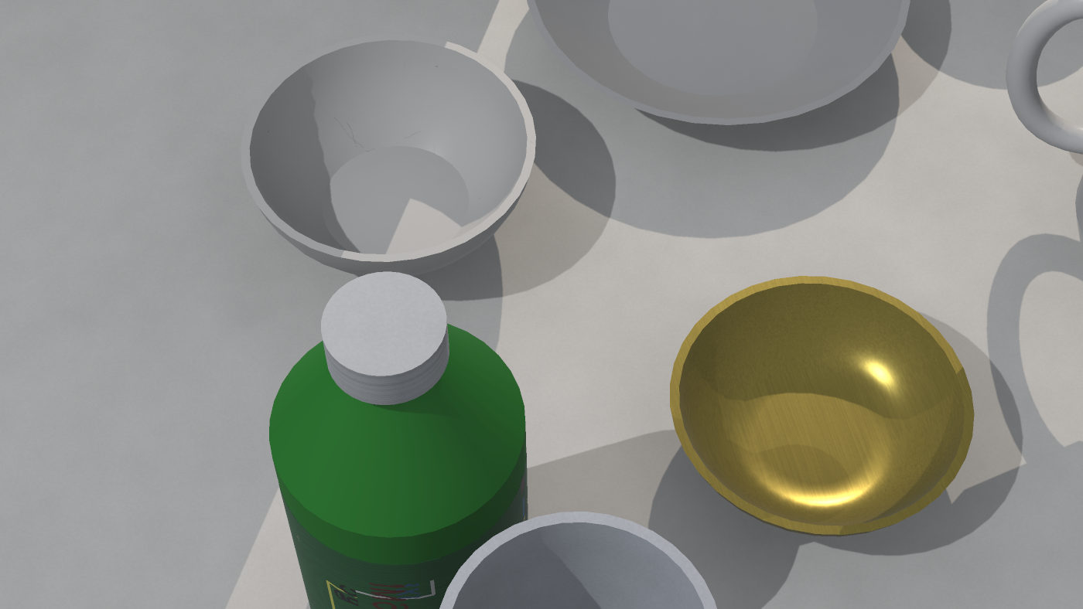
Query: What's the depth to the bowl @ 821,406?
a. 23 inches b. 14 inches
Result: a
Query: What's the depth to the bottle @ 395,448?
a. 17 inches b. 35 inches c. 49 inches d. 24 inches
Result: a
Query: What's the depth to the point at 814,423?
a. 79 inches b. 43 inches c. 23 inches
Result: c
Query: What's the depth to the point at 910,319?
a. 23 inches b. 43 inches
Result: a
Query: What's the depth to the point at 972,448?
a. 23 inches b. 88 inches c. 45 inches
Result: a
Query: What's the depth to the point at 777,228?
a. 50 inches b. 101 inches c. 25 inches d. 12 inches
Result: c
